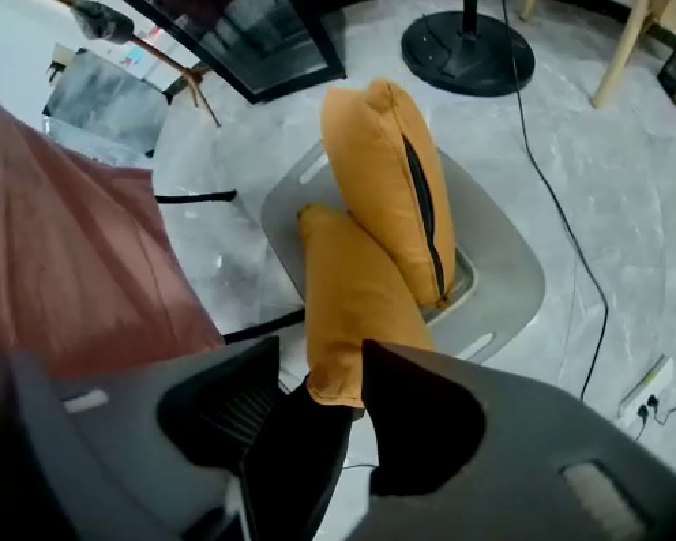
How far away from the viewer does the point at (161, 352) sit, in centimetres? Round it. About 25 cm.
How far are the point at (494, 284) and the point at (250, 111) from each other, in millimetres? About 979 mm.
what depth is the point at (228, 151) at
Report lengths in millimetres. About 661 mm.
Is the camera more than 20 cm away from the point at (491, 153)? Yes.
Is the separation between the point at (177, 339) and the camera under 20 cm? No.
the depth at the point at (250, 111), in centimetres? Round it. About 62 cm.
